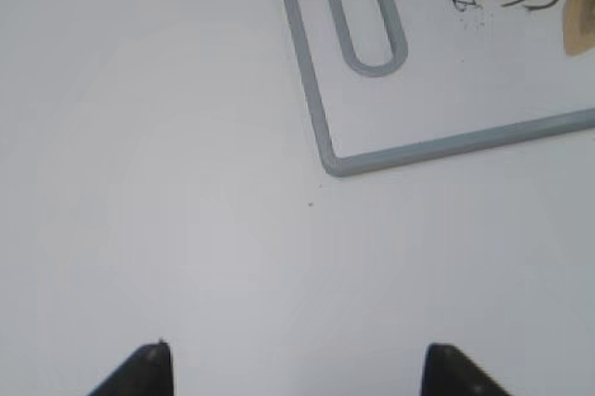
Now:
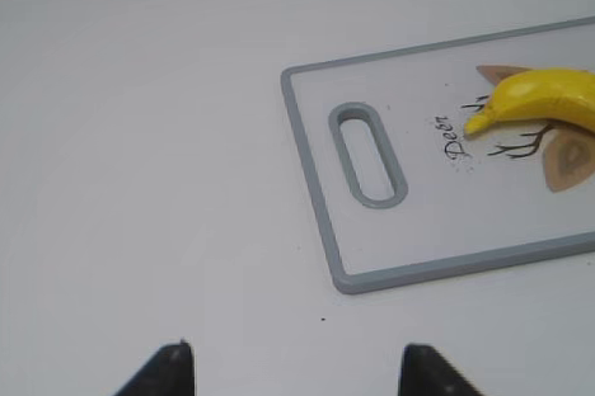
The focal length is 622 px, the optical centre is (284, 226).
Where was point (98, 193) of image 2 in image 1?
[53, 50]
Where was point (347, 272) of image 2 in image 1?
[338, 154]
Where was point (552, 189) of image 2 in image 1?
[569, 52]
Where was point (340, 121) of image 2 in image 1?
out of view
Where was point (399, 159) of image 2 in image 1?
[400, 10]
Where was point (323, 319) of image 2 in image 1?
[311, 204]
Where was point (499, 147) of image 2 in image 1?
out of view
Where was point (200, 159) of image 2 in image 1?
[168, 5]
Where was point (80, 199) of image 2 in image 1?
[34, 58]
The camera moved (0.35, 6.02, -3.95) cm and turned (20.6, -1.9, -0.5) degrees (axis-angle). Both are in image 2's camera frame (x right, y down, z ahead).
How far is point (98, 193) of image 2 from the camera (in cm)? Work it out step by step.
In image 1: (53, 50)
Lens distortion: small
With the camera's turn undone = (53, 50) rotated by (-20.6, 1.9, 0.5) degrees = (84, 277)
Parallax in y = 277 - 193 = 84 px
Pixels from centre = 277 - 226 = 51 px
Depth = (focal length × move down - pixels from centre × move ahead) / parallax = (622 × 6.02 - 51 × (-3.95)) / 84 = (3744.44 - (-201.45)) / 84 = 3945.89 / 84 = 47.0 cm
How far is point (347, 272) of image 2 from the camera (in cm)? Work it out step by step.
In image 1: (338, 154)
Lens distortion: small
With the camera's turn undone = (338, 154) rotated by (-20.6, 1.9, 0.5) degrees = (360, 382)
Parallax in y = 382 - 272 = 110 px
Pixels from centre = 382 - 226 = 156 px
Depth = (focal length × move down - pixels from centre × move ahead) / parallax = (622 × 6.02 - 156 × (-3.95)) / 110 = (3744.44 - (-616.2)) / 110 = 4360.64 / 110 = 39.6 cm
